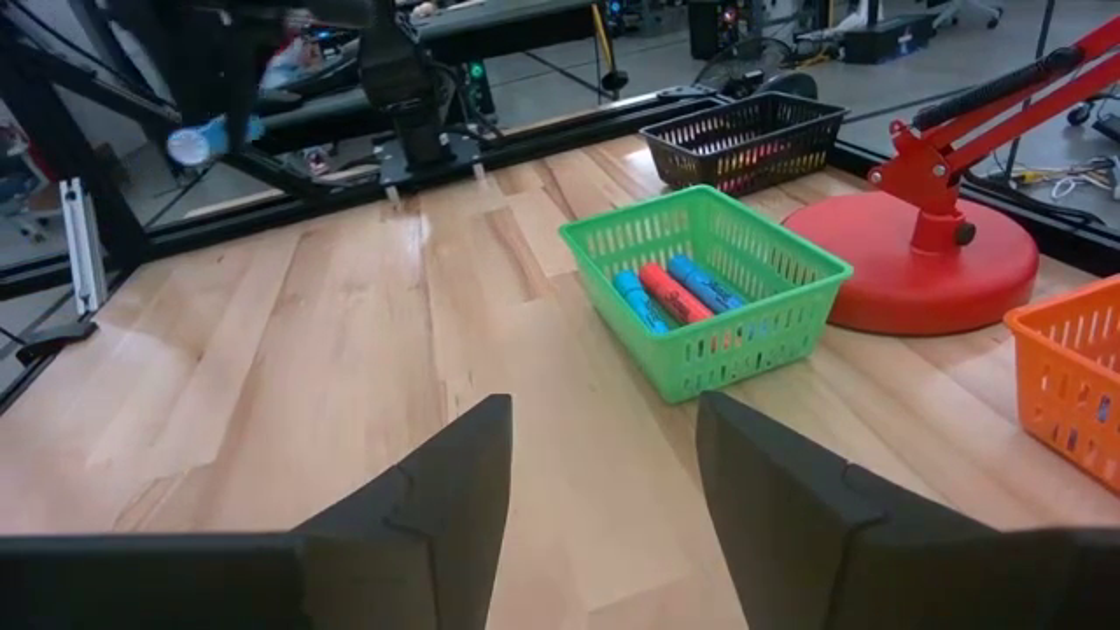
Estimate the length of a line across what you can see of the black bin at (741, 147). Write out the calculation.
Actual size ≈ 16.6 cm
Edge pixels: (659, 171), (842, 118)
Apparent size = √((842 − 659)² + (171 − 118)²) = 191 px
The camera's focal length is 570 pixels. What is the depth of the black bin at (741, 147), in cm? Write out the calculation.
Depth = focal length × actual size / apparent size = 570 × 16.6 / 191 = 49.5 cm
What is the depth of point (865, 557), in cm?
5.9
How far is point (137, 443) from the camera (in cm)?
37.0
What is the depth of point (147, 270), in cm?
64.8
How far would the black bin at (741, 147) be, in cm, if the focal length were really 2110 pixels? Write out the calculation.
Depth = focal length × actual size / apparent size = 2110 × 16.6 / 191 = 183.4 cm
